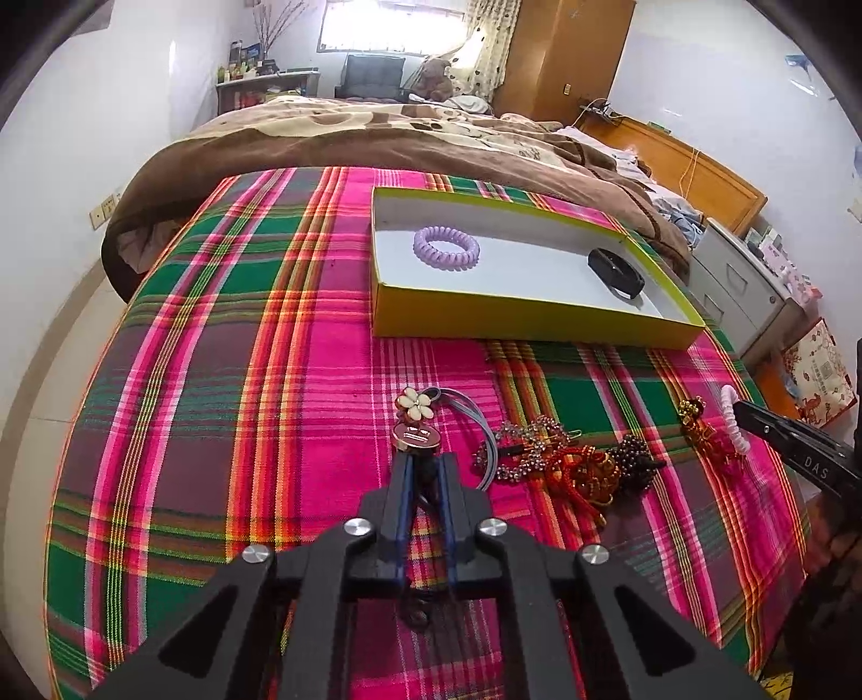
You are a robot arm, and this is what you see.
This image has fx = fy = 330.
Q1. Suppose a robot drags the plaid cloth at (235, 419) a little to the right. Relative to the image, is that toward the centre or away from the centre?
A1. Toward the centre

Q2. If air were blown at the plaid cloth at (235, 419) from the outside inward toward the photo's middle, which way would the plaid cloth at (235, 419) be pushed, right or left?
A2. Right

